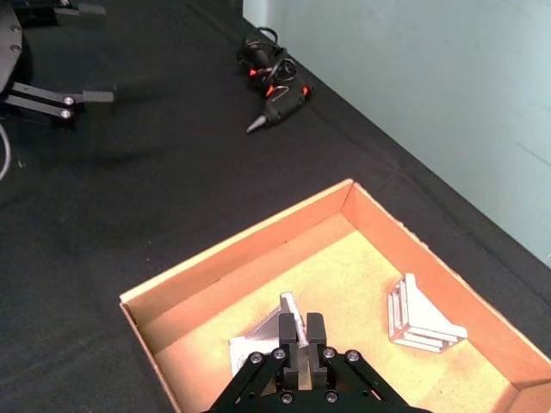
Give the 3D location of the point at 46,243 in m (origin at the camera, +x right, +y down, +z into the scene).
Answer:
(-0.170, 0.027, 0.251)

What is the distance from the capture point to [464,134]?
1.985 feet

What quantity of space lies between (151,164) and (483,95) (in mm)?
537

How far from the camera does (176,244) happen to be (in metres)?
0.27

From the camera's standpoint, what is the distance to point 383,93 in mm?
715

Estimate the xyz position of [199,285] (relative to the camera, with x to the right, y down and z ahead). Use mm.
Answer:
(-53, 55, 239)

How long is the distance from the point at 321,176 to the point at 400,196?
83mm

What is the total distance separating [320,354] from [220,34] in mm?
493

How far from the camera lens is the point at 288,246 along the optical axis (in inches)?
11.14

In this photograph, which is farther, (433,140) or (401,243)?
(433,140)

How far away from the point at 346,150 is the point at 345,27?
48.4cm

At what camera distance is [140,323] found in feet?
0.72

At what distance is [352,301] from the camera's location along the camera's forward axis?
0.26 metres

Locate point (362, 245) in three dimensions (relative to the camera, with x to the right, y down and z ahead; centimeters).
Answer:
(7.6, 3.4, 29.7)

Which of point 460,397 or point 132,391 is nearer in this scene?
point 132,391

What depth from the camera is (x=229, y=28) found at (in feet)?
1.71

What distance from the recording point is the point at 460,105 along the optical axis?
23.29 inches

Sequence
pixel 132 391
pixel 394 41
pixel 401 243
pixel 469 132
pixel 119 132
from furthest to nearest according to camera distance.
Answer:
pixel 394 41 → pixel 469 132 → pixel 119 132 → pixel 401 243 → pixel 132 391

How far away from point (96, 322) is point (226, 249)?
3.84 inches

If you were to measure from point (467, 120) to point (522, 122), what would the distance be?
8.6 centimetres

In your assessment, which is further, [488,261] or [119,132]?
[119,132]

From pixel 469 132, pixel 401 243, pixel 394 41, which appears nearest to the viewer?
pixel 401 243

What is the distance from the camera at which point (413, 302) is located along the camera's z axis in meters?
0.23
